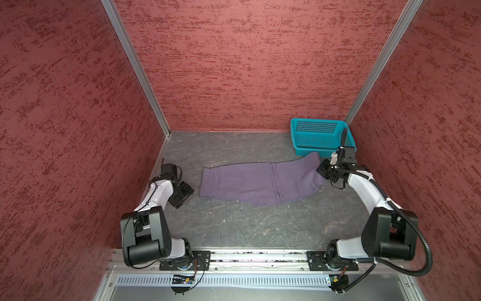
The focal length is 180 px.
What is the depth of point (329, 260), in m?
0.698
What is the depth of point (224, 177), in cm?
101.0
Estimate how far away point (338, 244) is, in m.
0.654
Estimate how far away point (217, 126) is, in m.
1.246
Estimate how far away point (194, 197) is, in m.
0.950
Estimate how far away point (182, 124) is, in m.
1.237
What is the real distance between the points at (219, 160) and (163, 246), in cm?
68.2
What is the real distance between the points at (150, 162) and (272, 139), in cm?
76.4
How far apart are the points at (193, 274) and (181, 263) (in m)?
0.079
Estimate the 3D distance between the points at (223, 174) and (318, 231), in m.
0.546
